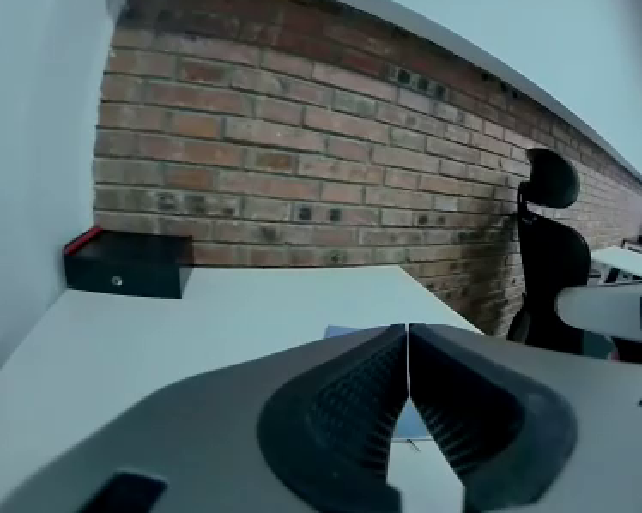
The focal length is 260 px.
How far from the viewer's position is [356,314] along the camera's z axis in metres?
0.536

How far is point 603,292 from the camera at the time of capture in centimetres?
9.4

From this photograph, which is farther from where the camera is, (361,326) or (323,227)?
(323,227)

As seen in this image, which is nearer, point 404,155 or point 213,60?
point 213,60

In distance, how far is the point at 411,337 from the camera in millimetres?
109

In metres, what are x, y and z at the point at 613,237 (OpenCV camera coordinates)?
(2.603, -0.010, 1.421)

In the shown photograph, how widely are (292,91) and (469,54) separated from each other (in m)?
0.506

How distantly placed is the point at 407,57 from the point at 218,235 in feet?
2.254

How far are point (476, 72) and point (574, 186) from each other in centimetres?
50.0

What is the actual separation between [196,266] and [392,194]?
544mm

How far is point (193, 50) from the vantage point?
1.529ft

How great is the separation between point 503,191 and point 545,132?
0.395 metres

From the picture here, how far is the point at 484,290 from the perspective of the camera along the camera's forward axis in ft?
3.217

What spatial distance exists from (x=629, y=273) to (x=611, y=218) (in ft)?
3.342

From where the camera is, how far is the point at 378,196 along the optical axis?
0.698 m

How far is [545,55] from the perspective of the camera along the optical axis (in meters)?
0.483

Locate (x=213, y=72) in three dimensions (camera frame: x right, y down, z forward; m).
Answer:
(-0.264, -0.383, 0.496)

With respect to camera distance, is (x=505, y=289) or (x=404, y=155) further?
(x=505, y=289)

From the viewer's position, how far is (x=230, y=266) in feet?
2.211

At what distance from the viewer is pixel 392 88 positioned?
58.6cm

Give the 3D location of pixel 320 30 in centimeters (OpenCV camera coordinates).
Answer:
(-3.9, -53.7, 49.3)
